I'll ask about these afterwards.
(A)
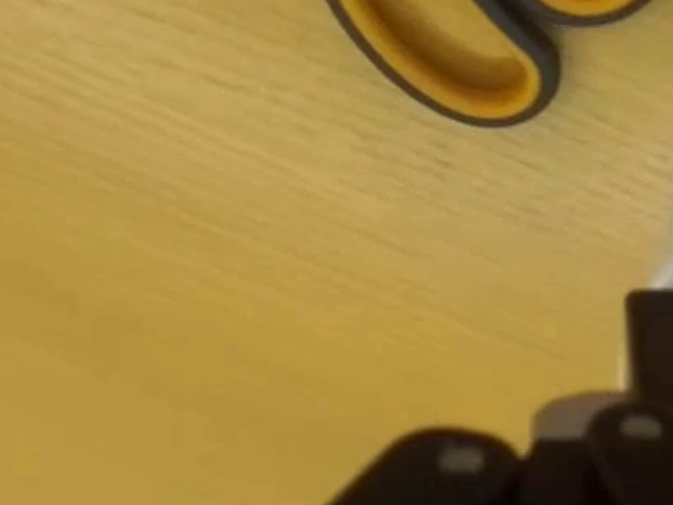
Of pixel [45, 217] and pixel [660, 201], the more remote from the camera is pixel [45, 217].
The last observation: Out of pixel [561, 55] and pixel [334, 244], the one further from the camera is pixel [334, 244].
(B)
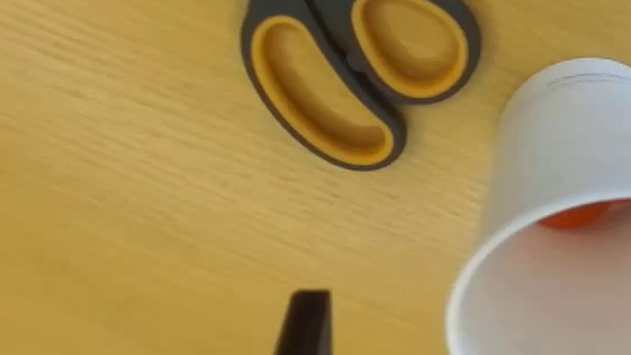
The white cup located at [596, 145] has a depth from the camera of 0.20 meters.
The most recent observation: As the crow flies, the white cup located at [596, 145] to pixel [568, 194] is 0.03 meters.
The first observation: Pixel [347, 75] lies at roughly 0.29 meters from the camera.
